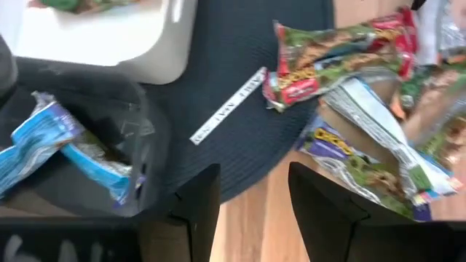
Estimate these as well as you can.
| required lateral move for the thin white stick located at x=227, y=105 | Left. |
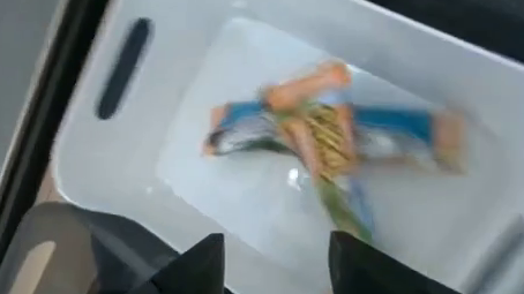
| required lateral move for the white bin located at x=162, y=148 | Left. |
